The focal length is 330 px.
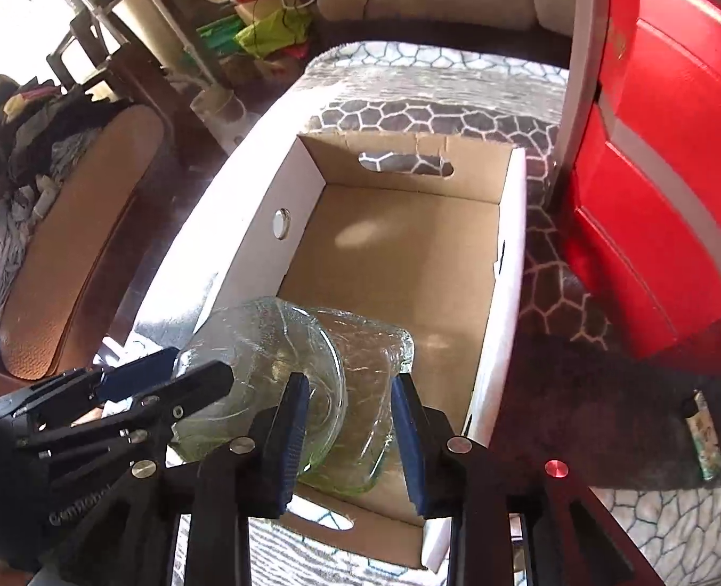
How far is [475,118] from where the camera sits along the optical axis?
0.29m

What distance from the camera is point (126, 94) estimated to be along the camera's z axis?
0.56 metres

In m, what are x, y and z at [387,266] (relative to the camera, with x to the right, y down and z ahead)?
(0.021, -0.020, 0.248)

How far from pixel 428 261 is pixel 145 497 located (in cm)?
22.4

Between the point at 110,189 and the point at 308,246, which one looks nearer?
the point at 308,246

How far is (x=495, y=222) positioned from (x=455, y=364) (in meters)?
0.12

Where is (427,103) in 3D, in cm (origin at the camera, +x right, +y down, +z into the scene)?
(7.6, -21.1, 31.8)

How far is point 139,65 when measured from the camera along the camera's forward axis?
511mm

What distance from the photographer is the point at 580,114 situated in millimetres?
144

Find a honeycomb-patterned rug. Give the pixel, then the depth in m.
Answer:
(551,298), 0.208 m

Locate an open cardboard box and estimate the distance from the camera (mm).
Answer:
(402, 255), 248 mm

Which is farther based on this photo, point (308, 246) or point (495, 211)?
point (308, 246)

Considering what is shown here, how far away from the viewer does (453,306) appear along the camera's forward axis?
22.3cm

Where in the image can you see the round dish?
(269, 352)

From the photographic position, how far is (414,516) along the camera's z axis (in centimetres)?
17.2

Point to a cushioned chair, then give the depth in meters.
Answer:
(77, 235), 0.525 meters

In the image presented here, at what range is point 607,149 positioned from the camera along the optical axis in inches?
4.86

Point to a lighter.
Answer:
[703, 437]

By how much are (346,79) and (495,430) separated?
0.43m

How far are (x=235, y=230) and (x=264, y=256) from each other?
0.10 m

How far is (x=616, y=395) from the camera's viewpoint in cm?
16.9

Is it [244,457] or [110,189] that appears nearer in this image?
[244,457]
